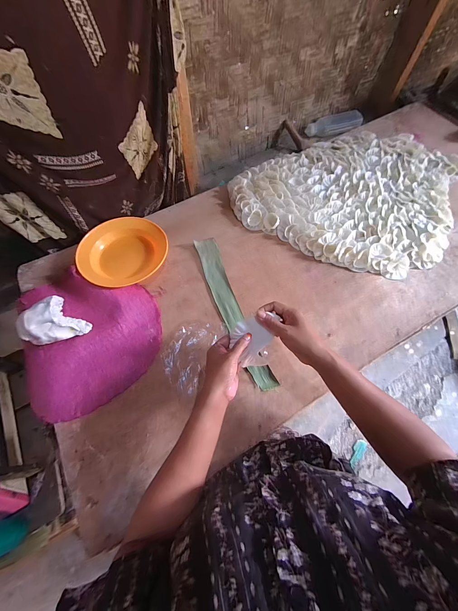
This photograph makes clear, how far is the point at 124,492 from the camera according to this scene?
0.451m

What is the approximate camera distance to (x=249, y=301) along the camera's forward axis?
0.624 meters

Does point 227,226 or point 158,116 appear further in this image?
point 227,226

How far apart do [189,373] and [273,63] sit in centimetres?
92.8

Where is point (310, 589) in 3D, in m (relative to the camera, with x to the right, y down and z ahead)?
(0.064, 0.225, 0.204)

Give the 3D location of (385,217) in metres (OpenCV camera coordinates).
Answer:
(0.420, -0.234, 0.691)

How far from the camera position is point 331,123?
3.316 feet

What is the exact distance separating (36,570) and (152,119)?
1833 mm

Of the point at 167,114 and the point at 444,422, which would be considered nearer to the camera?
the point at 167,114

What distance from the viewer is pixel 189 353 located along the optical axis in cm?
56.3

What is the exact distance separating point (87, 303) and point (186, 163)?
1.660ft

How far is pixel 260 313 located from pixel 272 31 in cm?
80.5

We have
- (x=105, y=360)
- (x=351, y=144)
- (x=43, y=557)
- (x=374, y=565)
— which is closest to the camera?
(x=374, y=565)

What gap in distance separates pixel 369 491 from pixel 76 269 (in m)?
0.690

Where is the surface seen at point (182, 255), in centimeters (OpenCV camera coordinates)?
(-12.4, -13.3, 68.5)

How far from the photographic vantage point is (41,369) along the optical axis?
1.791ft

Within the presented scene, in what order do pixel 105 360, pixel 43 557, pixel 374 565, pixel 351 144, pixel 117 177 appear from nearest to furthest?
pixel 374 565 < pixel 105 360 < pixel 117 177 < pixel 351 144 < pixel 43 557

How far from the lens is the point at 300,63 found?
81.8cm

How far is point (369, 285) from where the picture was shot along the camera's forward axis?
63.7 cm

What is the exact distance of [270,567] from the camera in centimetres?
23.2

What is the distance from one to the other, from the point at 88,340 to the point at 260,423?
0.409 m

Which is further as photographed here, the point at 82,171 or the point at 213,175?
the point at 213,175

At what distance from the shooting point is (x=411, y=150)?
0.812 m
